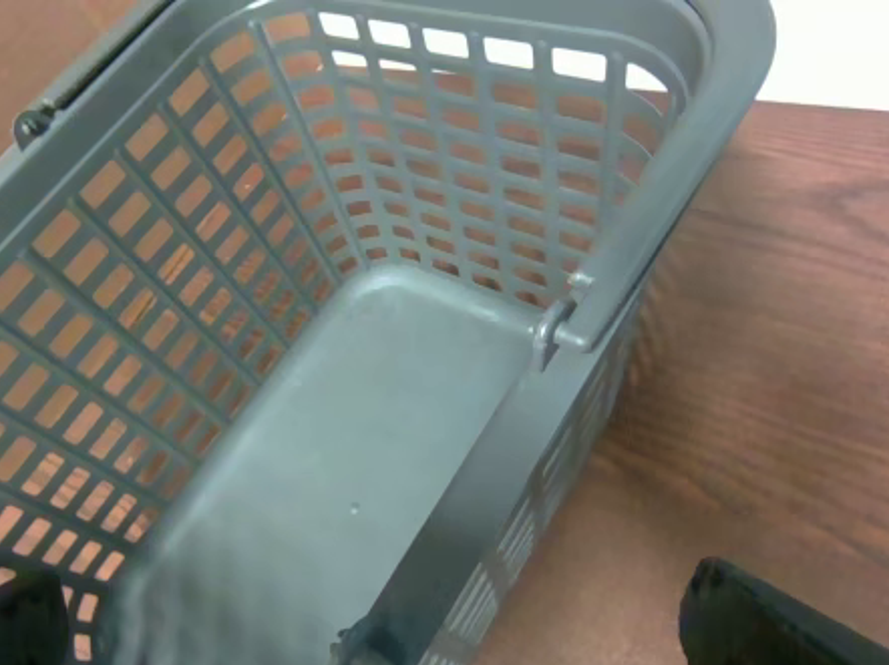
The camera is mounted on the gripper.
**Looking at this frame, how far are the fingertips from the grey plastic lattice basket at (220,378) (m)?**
0.374 m

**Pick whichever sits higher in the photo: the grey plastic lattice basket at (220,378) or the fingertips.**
the grey plastic lattice basket at (220,378)

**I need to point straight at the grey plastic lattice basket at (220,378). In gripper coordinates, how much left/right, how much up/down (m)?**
left: 0.105 m, down: 0.138 m

